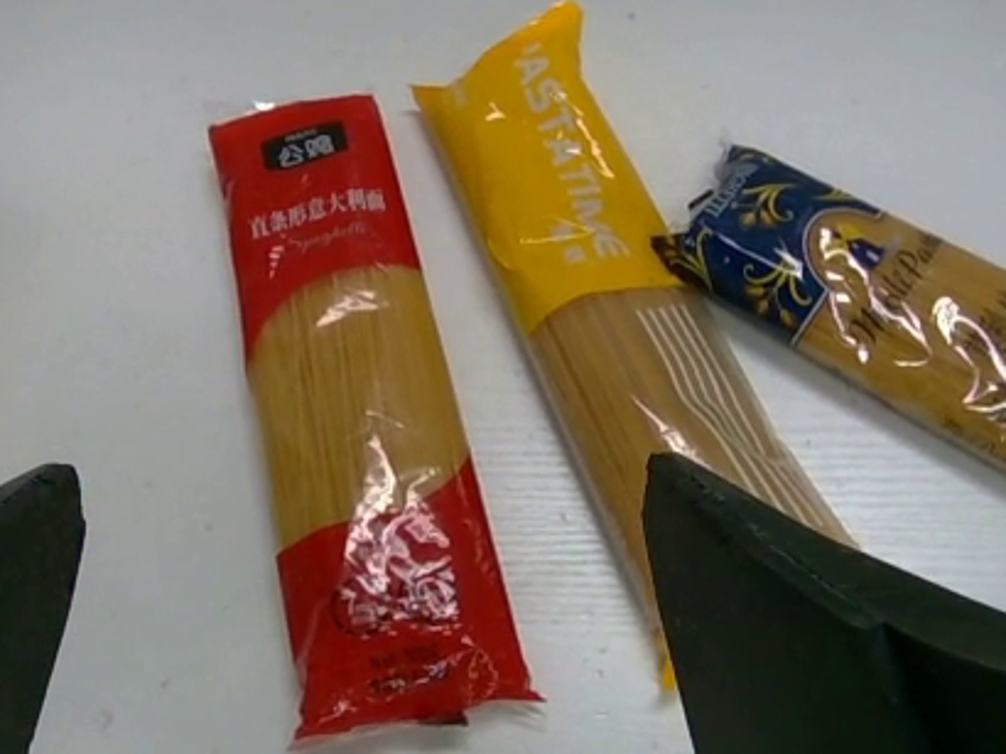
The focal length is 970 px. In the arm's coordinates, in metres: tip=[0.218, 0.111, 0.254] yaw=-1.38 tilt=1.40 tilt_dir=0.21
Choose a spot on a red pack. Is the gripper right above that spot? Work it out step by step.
Red pack: at (393, 585)
Where the gripper would land: (469, 721)
Error right in the image ≈ -0.024 m
Error up in the image ≈ 0.045 m
Image right, in the arm's axes = (cos(yaw), sin(yaw)) = (cos(-1.38), sin(-1.38)) = (0.190, -0.982)
Image up, in the arm's axes = (-sin(yaw), cos(yaw)) = (0.982, 0.190)
Move = error right × image right + error up × image up = -0.024 × (0.190, -0.982) + 0.045 × (0.982, 0.190) = (0.040, 0.032) m
New position = tip + move = (0.218, 0.111) + (0.040, 0.032) = (0.258, 0.143) m
Length of the move = √(0.040² + 0.032²) = 0.051 m
Lined up (within 0.02 m)? 0.051 ≥ 0.02, so no
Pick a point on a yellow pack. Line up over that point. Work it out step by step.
Yellow pack: at (563, 209)
Where the gripper would land: (469, 721)
Error right in the image ≈ 0.051 m
Error up in the image ≈ 0.201 m
Image right, in the arm's axes = (cos(yaw), sin(yaw)) = (cos(-1.38), sin(-1.38)) = (0.190, -0.982)
Image up, in the arm's axes = (-sin(yaw), cos(yaw)) = (0.982, 0.190)
Move = error right × image right + error up × image up = 0.051 × (0.190, -0.982) + 0.201 × (0.982, 0.190) = (0.207, -0.012) m
New position = tip + move = (0.218, 0.111) + (0.207, -0.012) = (0.425, 0.099) m
Length of the move = √(0.207² + (-0.012)²) = 0.207 m
Already lined up (within 0.02 m)? 0.207 ≥ 0.02, so no
